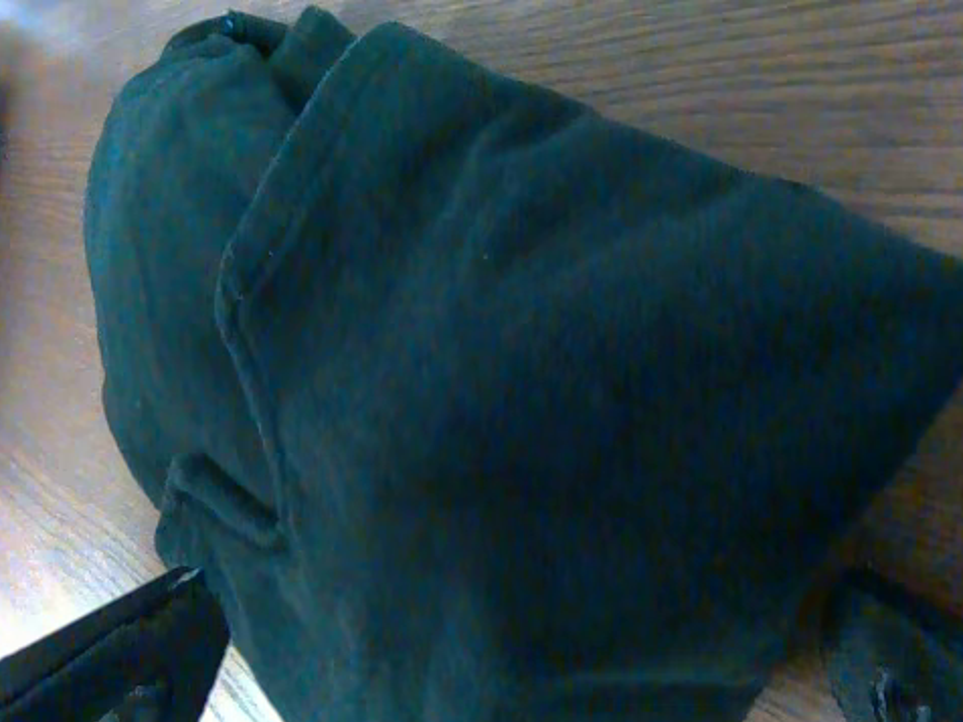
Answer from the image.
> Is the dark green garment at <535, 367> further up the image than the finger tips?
yes
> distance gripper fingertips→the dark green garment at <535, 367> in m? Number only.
0.034
